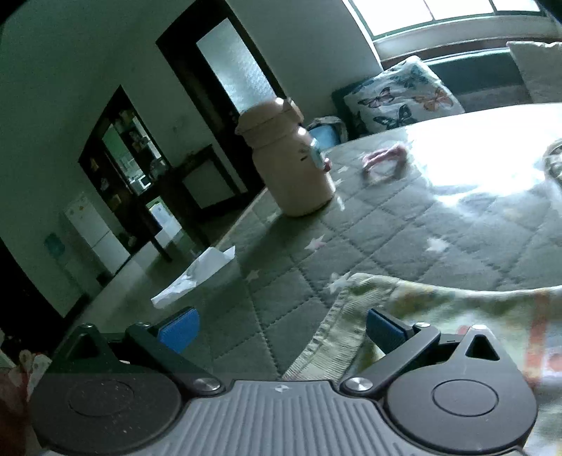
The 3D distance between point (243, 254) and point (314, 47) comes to 6.2 ft.
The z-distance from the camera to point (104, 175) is 11.6 ft.
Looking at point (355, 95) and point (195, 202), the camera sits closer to point (355, 95).
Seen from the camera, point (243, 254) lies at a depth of 1.1 ft.
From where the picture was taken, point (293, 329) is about 0.6 ft away.
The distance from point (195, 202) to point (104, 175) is 6.8 ft.
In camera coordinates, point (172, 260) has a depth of 9.5 ft.
